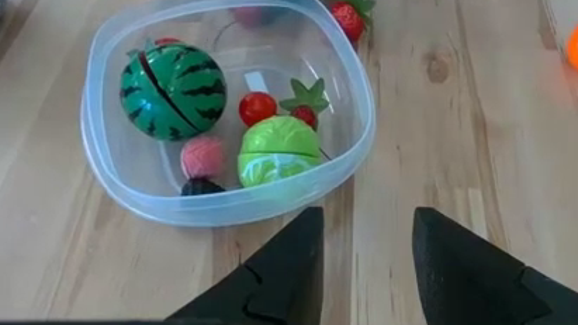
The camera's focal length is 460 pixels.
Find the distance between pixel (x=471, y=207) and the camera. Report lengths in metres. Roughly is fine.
0.29 m.
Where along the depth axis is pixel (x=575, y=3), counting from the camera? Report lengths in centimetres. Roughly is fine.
40 cm.
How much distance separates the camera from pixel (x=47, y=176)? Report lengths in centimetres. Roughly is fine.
30 cm.
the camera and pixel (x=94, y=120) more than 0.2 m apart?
Yep.
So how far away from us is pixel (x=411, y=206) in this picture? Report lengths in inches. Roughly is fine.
11 in.
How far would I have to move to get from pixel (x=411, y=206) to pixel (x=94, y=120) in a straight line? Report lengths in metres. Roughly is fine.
0.22 m.
